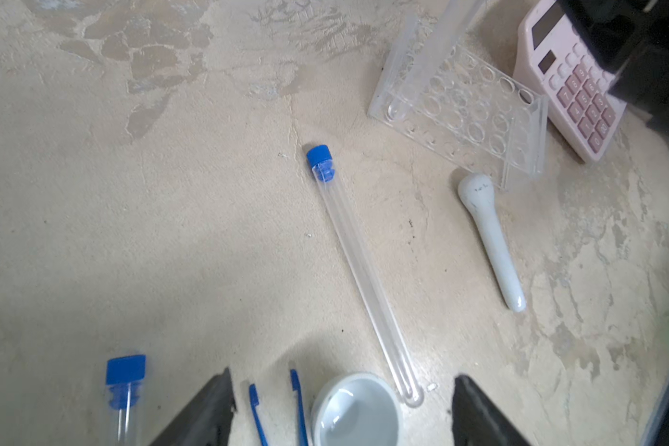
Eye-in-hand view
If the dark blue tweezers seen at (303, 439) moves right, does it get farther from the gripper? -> No.
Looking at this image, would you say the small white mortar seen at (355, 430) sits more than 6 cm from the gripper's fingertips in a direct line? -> Yes.
